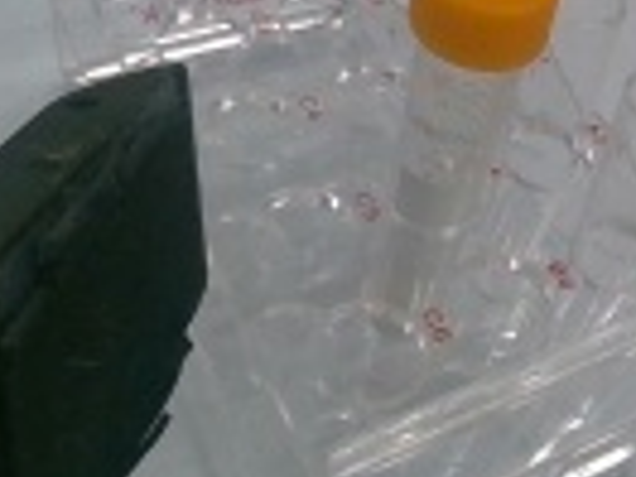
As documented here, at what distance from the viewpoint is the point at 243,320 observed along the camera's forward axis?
0.167m

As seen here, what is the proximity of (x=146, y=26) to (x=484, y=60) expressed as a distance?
83 millimetres

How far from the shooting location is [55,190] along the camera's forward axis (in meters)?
0.077

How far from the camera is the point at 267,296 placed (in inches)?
6.70

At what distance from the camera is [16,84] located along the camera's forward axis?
28.4 cm

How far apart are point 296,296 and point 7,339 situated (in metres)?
0.103

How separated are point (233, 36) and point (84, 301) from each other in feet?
0.436

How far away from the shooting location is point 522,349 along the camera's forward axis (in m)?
0.166

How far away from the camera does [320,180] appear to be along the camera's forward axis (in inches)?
7.26

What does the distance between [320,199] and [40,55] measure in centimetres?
13.8

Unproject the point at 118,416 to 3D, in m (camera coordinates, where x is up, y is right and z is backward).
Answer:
(-0.013, -0.014, -0.084)

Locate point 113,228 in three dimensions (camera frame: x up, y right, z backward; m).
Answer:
(0.001, -0.014, -0.081)

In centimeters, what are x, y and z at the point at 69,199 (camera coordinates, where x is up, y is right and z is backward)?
(0.3, -1.7, -7.7)

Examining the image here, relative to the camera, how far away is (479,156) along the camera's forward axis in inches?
6.53

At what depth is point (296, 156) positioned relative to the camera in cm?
18.7

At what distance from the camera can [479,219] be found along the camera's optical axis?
0.591 ft

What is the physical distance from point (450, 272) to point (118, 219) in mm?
100
